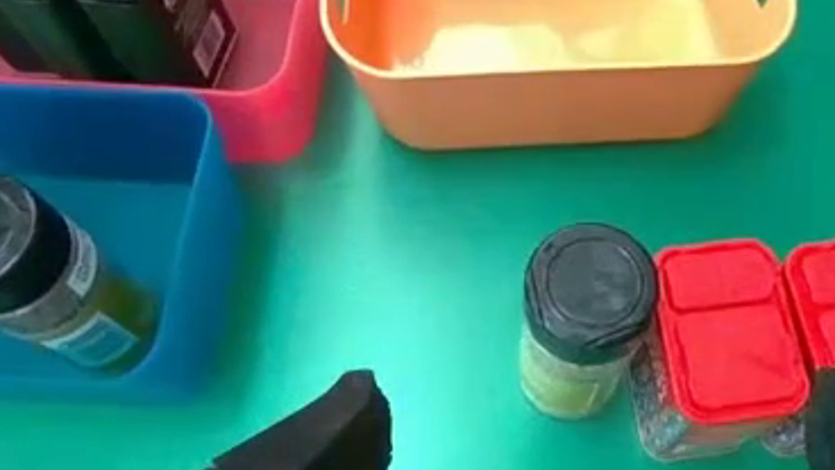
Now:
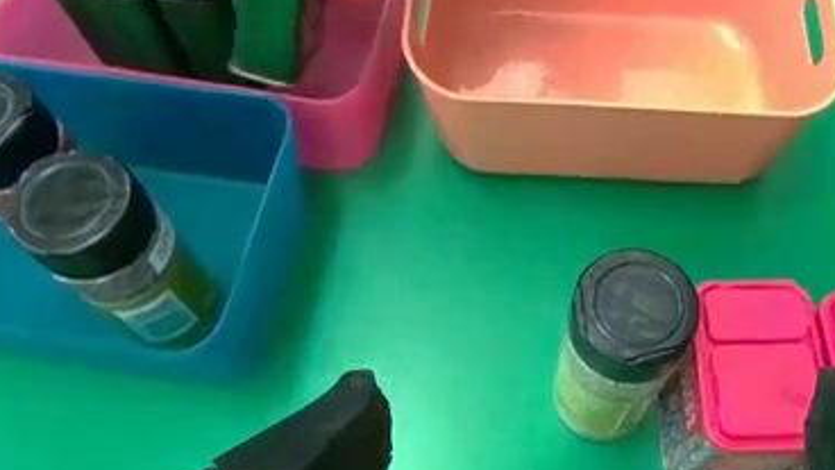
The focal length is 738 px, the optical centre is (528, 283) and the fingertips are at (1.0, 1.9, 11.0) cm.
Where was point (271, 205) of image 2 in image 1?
[199, 207]
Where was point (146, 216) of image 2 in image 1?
[59, 237]
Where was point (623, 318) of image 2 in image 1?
[581, 300]
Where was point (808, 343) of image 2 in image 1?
[776, 303]
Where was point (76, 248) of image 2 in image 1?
out of view
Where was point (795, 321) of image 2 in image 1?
[760, 281]
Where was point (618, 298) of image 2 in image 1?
[573, 279]
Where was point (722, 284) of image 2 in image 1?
[682, 250]
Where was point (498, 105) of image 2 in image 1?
[434, 80]
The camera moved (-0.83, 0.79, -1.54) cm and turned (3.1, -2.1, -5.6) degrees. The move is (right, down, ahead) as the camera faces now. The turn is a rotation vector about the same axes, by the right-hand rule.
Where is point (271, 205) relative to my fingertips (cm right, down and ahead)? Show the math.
In image 1: (199, 207)
Lens distortion: small
Without the rotation = (199, 207) rotated by (-3.1, 2.1, 5.6) degrees = (239, 218)
Parallax in x = 239 - 271 = -32 px
Pixels from centre = 239 - 528 = -289 px
Depth = (focal length * move right - pixels from centre * move ahead) / parallax = (738 * (-0.83) - (-289) * (-1.54)) / (-32) = (-612.54 - 445.06) / (-32) = -1057.6 / (-32) = 33.0 cm
Right of the camera = (x - centre x) * depth / focal length = (271 - 528) * 33.0 / 738 = -11.5 cm
Down from the camera = (y - centre y) * depth / focal length = (205 - 283) * 33.0 / 738 = -3.5 cm
Offset = (right, down, depth) - fingertips = (-11.5, -3.5, 33.0) - (1.0, 1.9, 11.0) = (-12.5, -5.4, 22.0) cm
If I closed now, would that point be between the fingertips? no
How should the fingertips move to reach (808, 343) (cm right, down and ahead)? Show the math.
In image 1: (776, 303)
Lens distortion: small
Without the rotation = (776, 303) rotated by (-3.1, 2.1, 5.6) degrees = (802, 369)
Parallax in y = 369 - 343 = 26 px
Pixels from centre = 369 - 283 = 86 px
Depth = (focal length * move down - pixels from centre * move ahead) / parallax = (738 * 0.79 - 86 * (-1.54)) / 26 = (583.02 - (-132.44)) / 26 = 715.46 / 26 = 27.5 cm
Right of the camera = (x - centre x) * depth / focal length = (808 - 528) * 27.5 / 738 = 10.4 cm
Down from the camera = (y - centre y) * depth / focal length = (343 - 283) * 27.5 / 738 = 2.2 cm
Offset = (right, down, depth) - fingertips = (10.4, 2.2, 27.5) - (1.0, 1.9, 11.0) = (9.4, 0.3, 16.5) cm
If I closed now, would that point be between the fingertips? no
